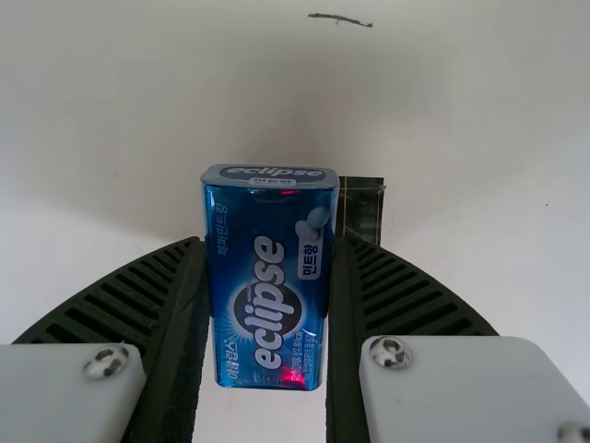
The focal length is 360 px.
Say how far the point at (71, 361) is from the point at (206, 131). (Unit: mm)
The 3D distance between the point at (71, 361) and the point at (206, 131) comes to 90 mm.

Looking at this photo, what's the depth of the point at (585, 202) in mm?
The point at (585, 202) lies at roughly 146 mm from the camera.

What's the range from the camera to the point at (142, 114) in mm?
The distance between the camera and the point at (142, 114) comes out to 131 mm.

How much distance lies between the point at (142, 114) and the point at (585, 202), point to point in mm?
Between the point at (142, 114) and the point at (585, 202), the distance is 178 mm.

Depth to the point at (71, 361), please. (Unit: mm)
Seen from the camera, the point at (71, 361) lies at a depth of 64 mm.

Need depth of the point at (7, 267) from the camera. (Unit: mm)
Measured from the camera, the point at (7, 267) is 144 mm away.

